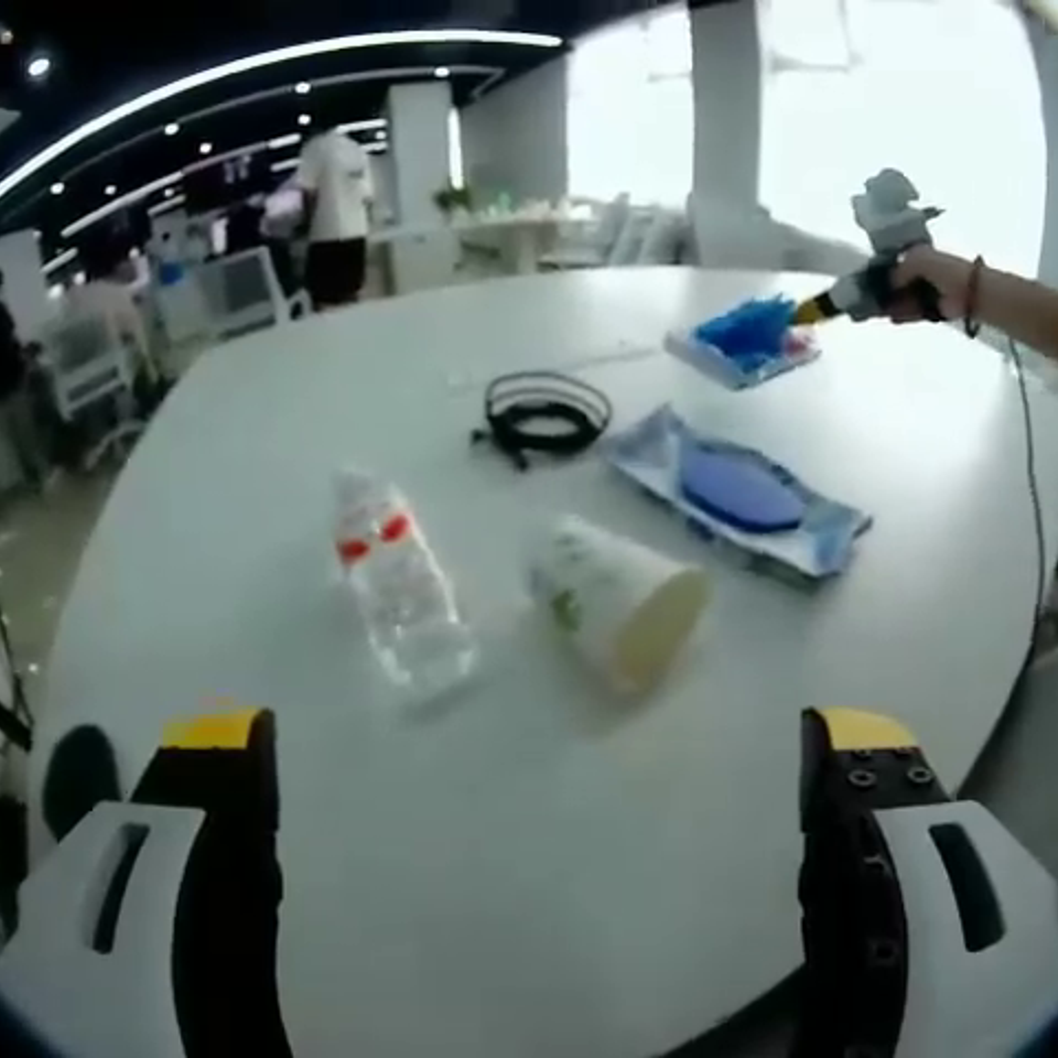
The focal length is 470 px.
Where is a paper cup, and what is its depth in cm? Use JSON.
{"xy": [620, 602], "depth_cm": 19.9}
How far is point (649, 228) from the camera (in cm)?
204.1
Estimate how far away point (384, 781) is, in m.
0.187
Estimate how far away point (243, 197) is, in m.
1.959
